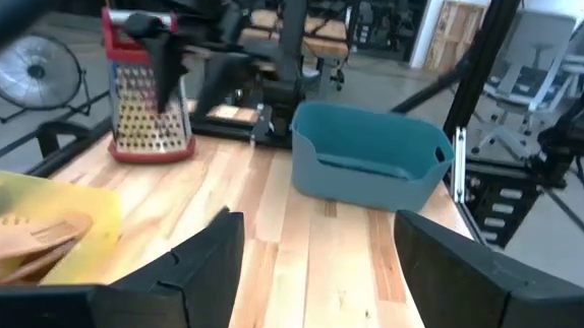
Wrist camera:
So how far away from us is the point at x=523, y=259 in this picture?
Options: 1.85 m | 6.13 m | 3.37 m | 11.16 m
=> 1.85 m
Find the distance between the point at x=423, y=101 and the camera.
Options: 0.32 m | 0.67 m
=> 0.67 m
Work out how far the point at x=523, y=259 is from the point at x=74, y=120.
Options: 5.98 m | 3.15 m
=> 3.15 m
What's the camera depth reading for the point at x=72, y=164?
Options: 0.59 m | 2.87 m | 6.29 m | 1.31 m
=> 0.59 m
I'd like to know the distance between the point at x=330, y=59 and the point at x=174, y=236.
Options: 3.61 m | 1.75 m
=> 1.75 m
Camera-to-point at x=74, y=120 range?
Options: 1.37 m | 2.48 m | 0.42 m | 0.75 m
=> 2.48 m
Identify the one closer to the camera: the point at x=330, y=59 or the point at x=174, y=236.
Options: the point at x=174, y=236 | the point at x=330, y=59
=> the point at x=174, y=236
